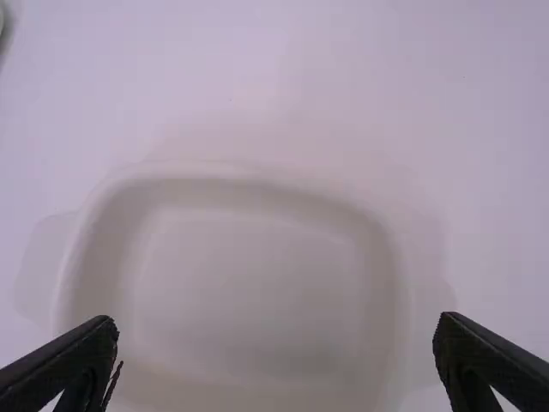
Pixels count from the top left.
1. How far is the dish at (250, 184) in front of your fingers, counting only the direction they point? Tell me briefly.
Close to 11.8 cm.
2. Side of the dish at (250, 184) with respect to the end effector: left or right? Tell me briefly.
Should be left.
